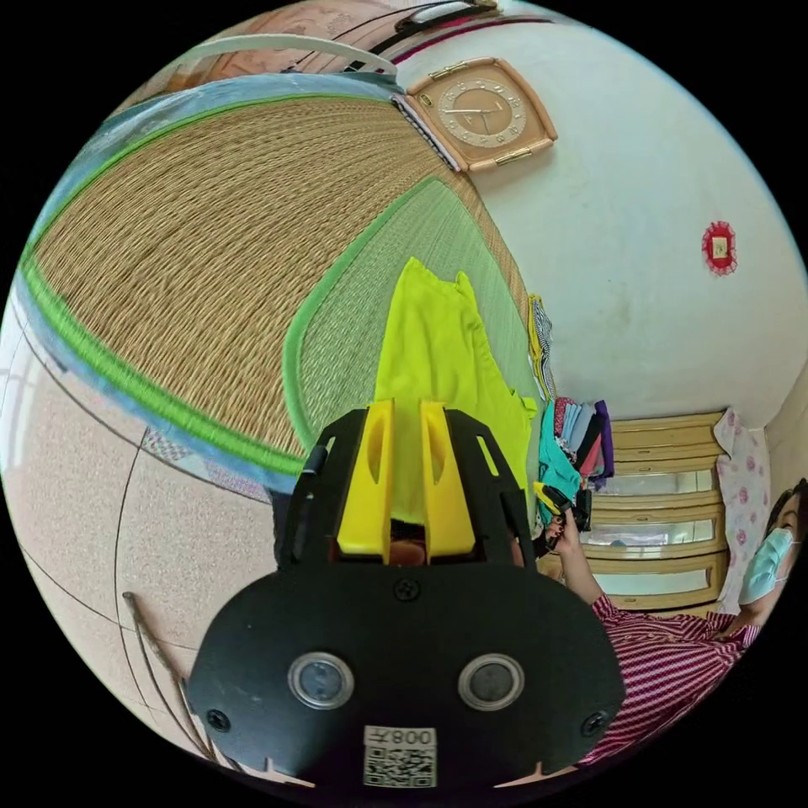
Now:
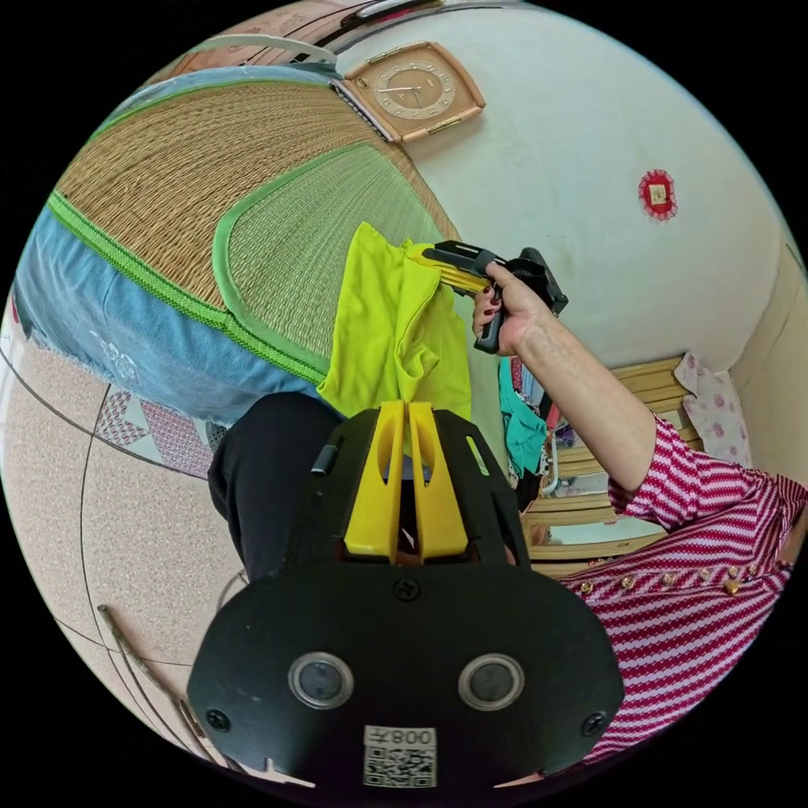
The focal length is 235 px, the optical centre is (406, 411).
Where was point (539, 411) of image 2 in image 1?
[576, 458]
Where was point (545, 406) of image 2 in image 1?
[583, 453]
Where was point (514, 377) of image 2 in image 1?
[556, 423]
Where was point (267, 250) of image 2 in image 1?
[339, 368]
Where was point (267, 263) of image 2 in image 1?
[341, 387]
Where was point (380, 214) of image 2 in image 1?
[449, 274]
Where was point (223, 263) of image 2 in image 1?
[296, 399]
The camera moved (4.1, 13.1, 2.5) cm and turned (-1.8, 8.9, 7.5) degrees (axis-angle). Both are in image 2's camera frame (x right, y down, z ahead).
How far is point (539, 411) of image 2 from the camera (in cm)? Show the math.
Same point in image 1: (576, 458)
Lens distortion: too large to triangulate
Estimated depth: about 154.0 cm
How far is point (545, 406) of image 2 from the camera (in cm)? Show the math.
Same point in image 1: (583, 453)
Lens distortion: too large to triangulate
Estimated depth: about 154.4 cm
